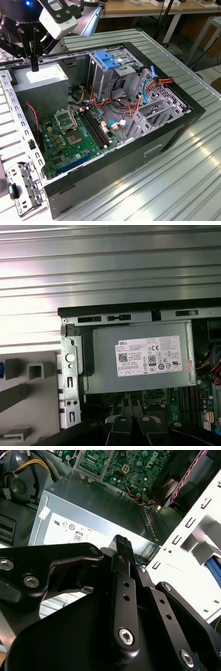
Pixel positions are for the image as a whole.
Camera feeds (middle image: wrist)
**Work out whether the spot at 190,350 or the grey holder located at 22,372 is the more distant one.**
the grey holder located at 22,372

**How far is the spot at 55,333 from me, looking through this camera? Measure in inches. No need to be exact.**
around 15 inches

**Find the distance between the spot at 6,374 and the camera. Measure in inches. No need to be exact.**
around 13 inches

